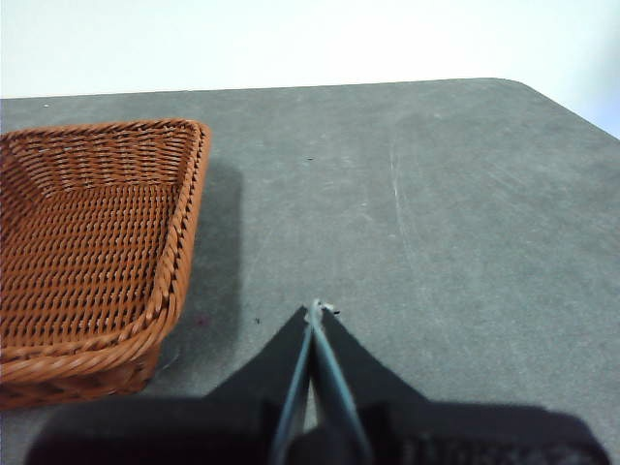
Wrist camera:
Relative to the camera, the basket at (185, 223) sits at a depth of 0.26 m.
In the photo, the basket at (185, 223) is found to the left of the gripper.
